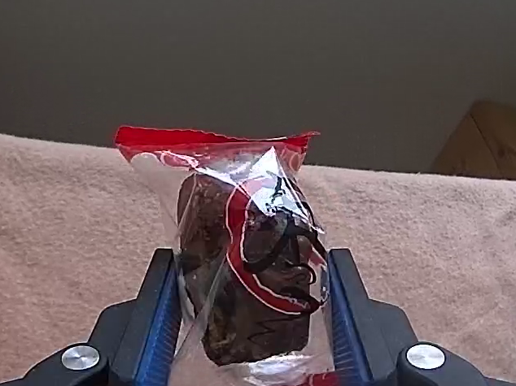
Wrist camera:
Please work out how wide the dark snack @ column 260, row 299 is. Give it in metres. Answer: 0.028 meters
